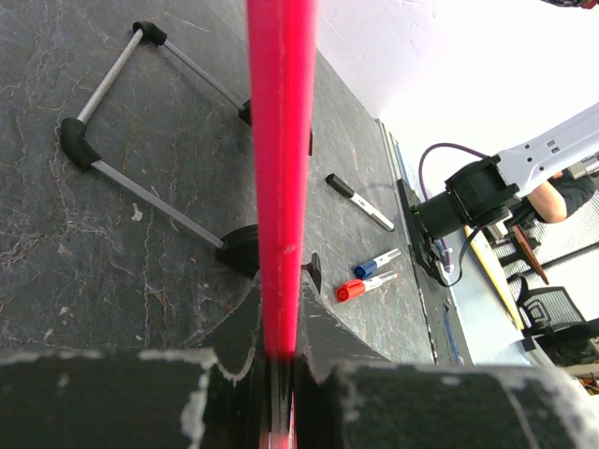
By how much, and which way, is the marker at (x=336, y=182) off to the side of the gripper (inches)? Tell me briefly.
I'd say 2.3 inches right.
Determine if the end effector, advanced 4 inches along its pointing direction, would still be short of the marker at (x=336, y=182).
Yes.
